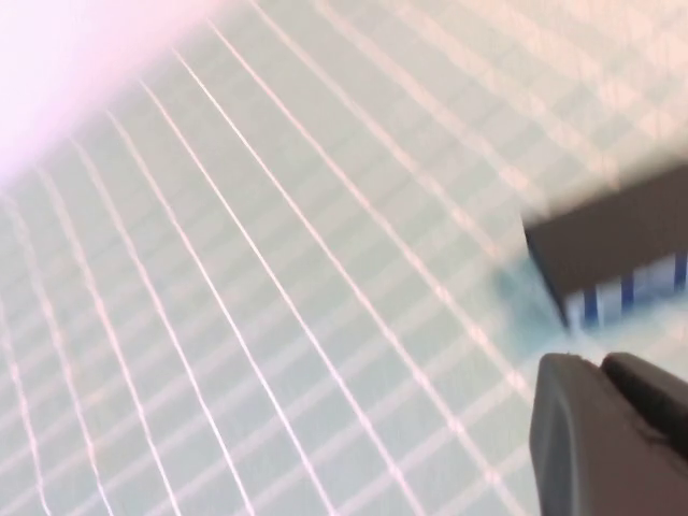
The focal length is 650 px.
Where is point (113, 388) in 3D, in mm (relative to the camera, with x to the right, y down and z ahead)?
(-193, 104, 557)

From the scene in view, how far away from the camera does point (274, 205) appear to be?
59.4cm

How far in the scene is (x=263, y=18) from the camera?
2.472 ft

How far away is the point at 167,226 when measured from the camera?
24.97 inches

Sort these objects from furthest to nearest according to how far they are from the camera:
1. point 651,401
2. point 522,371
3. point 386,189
point 386,189, point 522,371, point 651,401

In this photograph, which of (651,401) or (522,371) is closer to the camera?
(651,401)

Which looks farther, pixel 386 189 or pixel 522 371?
pixel 386 189

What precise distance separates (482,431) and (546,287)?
10.3cm

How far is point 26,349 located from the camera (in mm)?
622

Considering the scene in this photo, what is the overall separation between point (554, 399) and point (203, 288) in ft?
1.654

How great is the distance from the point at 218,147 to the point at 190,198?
2.50 inches

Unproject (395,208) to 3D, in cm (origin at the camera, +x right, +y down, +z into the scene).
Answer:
(4.6, -4.9, 54.1)

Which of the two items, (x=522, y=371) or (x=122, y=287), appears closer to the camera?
(x=522, y=371)

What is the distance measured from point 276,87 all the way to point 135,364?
0.316m

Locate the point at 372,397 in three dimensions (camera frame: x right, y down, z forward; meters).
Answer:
(0.024, 0.093, 0.463)

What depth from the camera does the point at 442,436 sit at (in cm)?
43.1

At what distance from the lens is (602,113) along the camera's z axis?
1.571ft

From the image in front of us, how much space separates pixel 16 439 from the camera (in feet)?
1.867

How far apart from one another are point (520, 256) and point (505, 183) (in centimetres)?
6.8

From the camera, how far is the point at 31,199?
2.423 ft

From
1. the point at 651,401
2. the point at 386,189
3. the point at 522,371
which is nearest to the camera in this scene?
the point at 651,401

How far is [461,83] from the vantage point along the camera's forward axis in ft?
1.912
